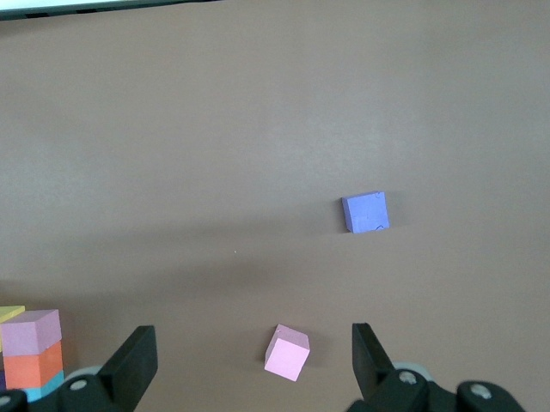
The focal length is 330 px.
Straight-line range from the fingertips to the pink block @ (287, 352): 43.8 centimetres.
